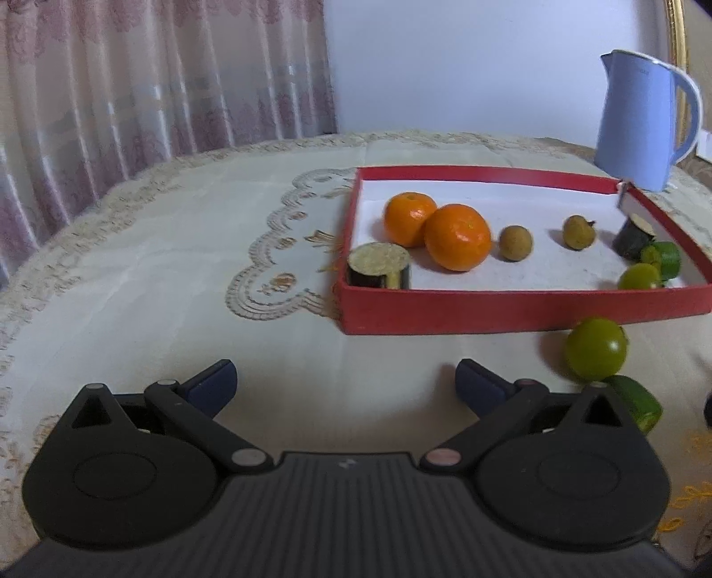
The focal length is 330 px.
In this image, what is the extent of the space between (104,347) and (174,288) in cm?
7.2

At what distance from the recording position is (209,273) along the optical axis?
9.48 inches

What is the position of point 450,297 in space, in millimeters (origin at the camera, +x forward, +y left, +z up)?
(154, -49, -7)

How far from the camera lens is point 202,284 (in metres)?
0.230

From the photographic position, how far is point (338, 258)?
0.242 metres

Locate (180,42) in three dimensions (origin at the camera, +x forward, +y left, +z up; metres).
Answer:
(0.647, 0.463, 0.661)

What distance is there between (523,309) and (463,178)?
0.186 meters

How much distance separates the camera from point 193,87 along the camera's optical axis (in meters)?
0.742

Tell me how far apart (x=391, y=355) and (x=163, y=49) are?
918 mm

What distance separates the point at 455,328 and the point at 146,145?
0.841 metres

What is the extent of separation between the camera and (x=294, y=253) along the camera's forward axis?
253 millimetres

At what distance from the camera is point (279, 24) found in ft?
2.875

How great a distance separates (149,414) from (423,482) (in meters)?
0.079

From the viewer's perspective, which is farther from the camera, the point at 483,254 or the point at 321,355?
the point at 483,254

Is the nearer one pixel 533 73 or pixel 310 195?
pixel 310 195

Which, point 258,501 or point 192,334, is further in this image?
point 192,334

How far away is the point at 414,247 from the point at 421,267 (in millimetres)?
23

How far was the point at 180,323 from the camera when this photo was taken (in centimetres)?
19.8

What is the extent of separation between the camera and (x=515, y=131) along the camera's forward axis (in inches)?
37.38

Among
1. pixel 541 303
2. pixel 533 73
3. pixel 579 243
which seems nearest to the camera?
pixel 541 303

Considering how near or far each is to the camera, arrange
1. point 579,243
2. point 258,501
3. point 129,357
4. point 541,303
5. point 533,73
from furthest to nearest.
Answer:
point 533,73 > point 579,243 > point 129,357 > point 541,303 > point 258,501

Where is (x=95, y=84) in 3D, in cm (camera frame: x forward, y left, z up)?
(50.6, 60.0, 47.0)

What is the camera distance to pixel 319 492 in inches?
1.98
